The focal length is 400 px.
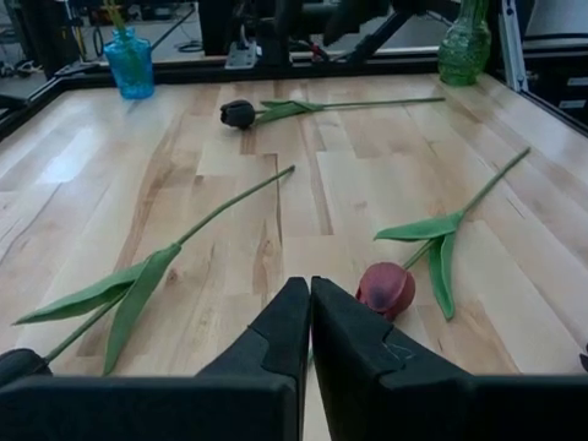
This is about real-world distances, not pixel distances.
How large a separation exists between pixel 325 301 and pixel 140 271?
0.207 m

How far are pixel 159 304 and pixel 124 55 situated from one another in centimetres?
46.5

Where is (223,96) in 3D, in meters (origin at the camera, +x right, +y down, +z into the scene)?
(-0.113, -0.198, 0.629)

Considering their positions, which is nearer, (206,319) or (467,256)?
(206,319)

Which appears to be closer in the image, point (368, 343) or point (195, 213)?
point (368, 343)

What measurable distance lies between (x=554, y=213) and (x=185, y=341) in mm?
329

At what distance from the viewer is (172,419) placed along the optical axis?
0.035 metres

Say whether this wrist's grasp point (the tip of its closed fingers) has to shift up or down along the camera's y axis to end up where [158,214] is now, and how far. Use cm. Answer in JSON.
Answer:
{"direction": "up", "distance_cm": 2.5}

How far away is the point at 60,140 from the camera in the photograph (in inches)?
19.75

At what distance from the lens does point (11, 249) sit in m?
0.322

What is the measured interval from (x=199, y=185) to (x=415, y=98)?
14.66 inches

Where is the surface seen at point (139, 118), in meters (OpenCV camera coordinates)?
(-0.222, -0.147, 0.557)

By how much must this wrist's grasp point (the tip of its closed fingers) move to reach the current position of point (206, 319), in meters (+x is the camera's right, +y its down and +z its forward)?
(-0.063, 0.046, 0.153)

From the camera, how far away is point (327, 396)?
0.085m

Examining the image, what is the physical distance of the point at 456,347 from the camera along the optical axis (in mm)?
246

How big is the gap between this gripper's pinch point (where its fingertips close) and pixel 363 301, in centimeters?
15.0

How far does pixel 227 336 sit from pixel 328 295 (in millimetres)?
177

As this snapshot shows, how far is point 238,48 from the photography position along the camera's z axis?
0.754 metres

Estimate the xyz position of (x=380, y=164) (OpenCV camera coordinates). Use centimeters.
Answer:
(9.3, -6.0, 43.5)

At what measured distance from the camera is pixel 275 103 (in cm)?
56.4

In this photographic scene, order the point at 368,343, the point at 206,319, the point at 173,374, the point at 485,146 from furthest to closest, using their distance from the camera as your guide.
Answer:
the point at 485,146 → the point at 206,319 → the point at 173,374 → the point at 368,343

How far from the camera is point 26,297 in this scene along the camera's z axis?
27.7cm

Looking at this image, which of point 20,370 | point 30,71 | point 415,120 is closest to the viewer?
point 20,370

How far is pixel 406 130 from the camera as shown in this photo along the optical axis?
1.665 ft

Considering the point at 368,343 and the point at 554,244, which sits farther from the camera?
the point at 554,244

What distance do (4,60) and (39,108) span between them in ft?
12.894

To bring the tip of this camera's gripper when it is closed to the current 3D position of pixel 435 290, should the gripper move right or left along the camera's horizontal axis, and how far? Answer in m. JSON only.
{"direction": "right", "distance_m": 0.095}
